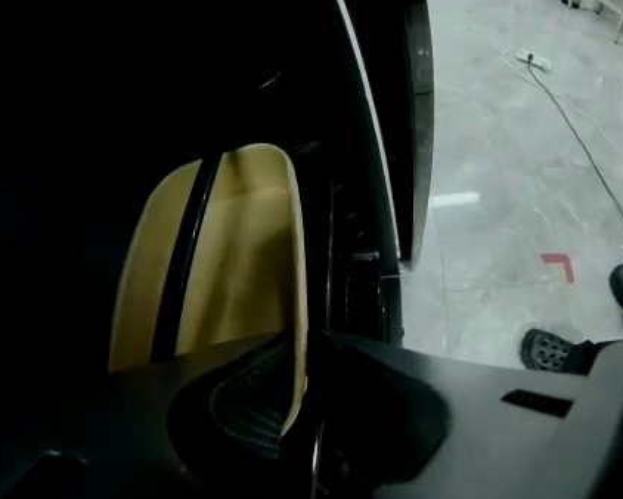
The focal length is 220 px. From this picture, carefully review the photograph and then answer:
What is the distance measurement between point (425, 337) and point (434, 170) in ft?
1.993

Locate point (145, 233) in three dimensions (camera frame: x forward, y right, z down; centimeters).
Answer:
(12.6, -11.0, -0.8)

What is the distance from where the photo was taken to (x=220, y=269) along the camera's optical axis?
13.8cm

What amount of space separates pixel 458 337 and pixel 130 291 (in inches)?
31.80

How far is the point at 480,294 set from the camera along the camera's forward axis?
2.041ft

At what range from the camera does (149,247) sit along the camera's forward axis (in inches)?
5.05

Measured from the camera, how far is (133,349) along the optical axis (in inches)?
4.59

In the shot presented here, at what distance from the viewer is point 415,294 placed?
0.712 metres

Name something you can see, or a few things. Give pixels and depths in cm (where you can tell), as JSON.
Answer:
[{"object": "container", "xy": [214, 275], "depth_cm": 13.7}, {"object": "shoe", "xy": [554, 352]}]

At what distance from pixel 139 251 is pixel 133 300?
32 millimetres

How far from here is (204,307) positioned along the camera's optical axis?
13.3cm

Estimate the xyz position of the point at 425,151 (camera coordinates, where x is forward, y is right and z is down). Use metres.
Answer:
(0.218, 0.129, -0.106)

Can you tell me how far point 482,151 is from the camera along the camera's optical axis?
71.2 cm

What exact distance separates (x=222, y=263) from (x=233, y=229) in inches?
0.94

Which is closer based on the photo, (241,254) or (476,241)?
(241,254)

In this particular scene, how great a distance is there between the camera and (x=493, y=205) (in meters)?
0.654

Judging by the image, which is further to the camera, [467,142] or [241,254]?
[467,142]

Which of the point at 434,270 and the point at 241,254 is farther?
the point at 434,270
